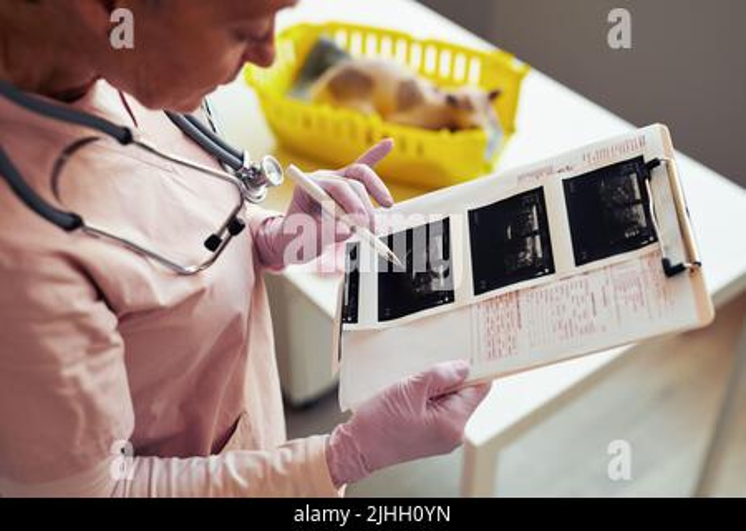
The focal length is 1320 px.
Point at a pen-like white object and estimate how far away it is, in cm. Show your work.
Position in the image: (340, 213)
Endpoints: (287, 168), (403, 267)
Size in pixels = √((403 - 287)² + (267 - 168)²) = 153 px
Actual size ≈ 13.3 cm
Distance from the camera = focal length · actual size / size in pixels = 1320 · 13.3 / 153 = 114.7 cm
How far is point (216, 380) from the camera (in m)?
1.116
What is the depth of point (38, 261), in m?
0.923
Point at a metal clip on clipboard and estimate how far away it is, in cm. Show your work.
Position in the image: (680, 221)
Endpoints: (658, 158), (683, 271)
Size in pixels = √((683 - 658)² + (271 - 158)²) = 116 px
Actual size ≈ 8.7 cm
Distance from the camera = focal length · actual size / size in pixels = 1320 · 8.7 / 116 = 99.0 cm
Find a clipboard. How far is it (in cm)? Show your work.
Position in the image: (438, 344)
Endpoints: (342, 380), (690, 218)
Size in pixels = √((690 - 342)² + (380 - 218)²) = 384 px
Actual size ≈ 30.8 cm
Distance from the camera = focal length · actual size / size in pixels = 1320 · 30.8 / 384 = 105.9 cm
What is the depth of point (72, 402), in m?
0.949
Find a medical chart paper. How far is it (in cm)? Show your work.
Position in the image: (536, 296)
Endpoints: (340, 349), (672, 216)
Size in pixels = √((672 - 340)² + (349 - 216)²) = 358 px
Actual size ≈ 28.9 cm
Distance from the camera = focal length · actual size / size in pixels = 1320 · 28.9 / 358 = 106.6 cm
